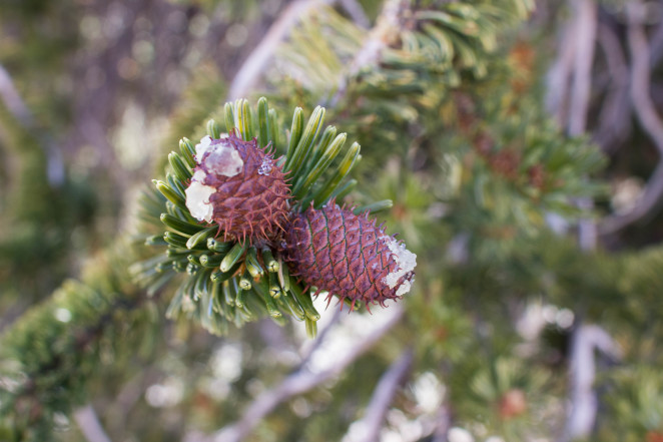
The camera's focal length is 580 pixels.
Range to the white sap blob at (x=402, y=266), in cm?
26.3
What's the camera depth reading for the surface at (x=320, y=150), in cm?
29.1
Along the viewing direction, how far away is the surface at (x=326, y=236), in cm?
27.2
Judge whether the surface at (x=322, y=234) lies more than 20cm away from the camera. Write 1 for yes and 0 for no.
1
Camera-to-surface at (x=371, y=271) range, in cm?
26.4
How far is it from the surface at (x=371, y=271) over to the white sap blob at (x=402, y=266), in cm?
1.4
